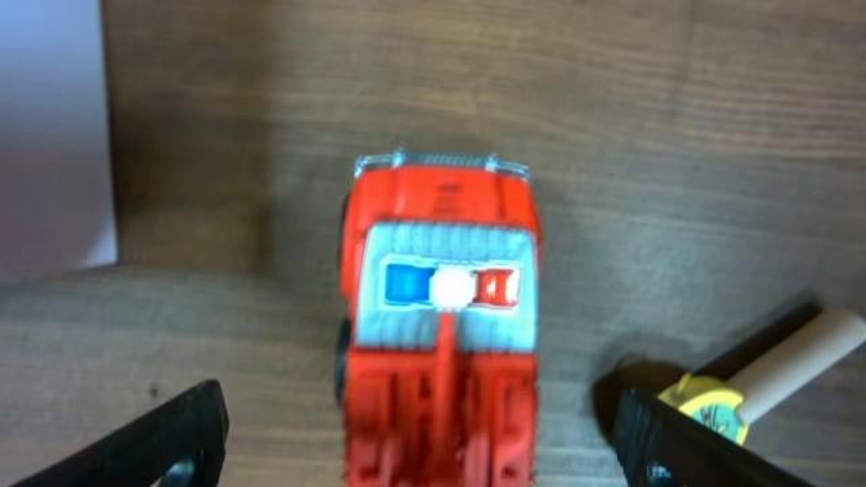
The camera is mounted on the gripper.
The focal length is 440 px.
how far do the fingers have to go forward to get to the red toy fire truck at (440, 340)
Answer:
About 0.6cm.
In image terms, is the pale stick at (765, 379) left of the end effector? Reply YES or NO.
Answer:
NO
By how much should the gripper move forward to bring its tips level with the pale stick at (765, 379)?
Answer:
It's 5.4cm.
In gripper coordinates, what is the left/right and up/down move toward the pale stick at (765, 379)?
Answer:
Move 12.4cm right and 4.1cm down.
